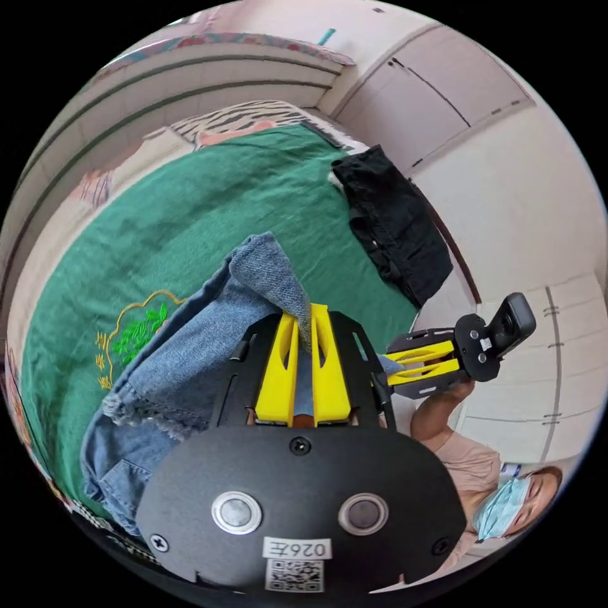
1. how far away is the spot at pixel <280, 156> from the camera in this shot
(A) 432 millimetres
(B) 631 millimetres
(A) 432 millimetres
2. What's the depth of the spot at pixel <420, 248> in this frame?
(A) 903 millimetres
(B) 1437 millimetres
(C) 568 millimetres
(C) 568 millimetres
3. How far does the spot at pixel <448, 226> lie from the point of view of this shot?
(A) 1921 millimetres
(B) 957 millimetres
(A) 1921 millimetres
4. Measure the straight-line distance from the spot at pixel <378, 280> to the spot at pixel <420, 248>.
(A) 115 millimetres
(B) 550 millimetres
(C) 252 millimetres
(C) 252 millimetres
